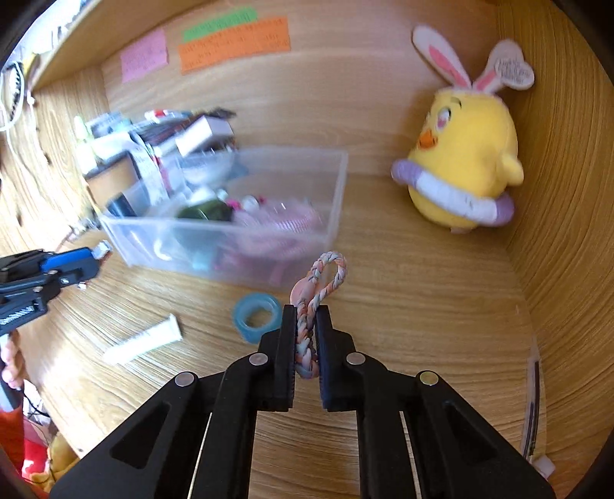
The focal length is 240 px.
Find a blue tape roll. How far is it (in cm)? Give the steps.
Position in the image: (254, 302)
Endpoints: (237, 329), (277, 300)
Size in pixels = √((277 - 237)² + (329 - 300)²) = 49 px
Physical size ≈ 3.9 cm
Distance from the camera = focal length · physical size / size in pixels = 240 · 3.9 / 49 = 19.1 cm
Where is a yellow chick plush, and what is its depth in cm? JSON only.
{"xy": [457, 174], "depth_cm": 18.7}
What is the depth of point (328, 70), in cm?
27.0
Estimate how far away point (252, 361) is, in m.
0.076
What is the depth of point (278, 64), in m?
0.275
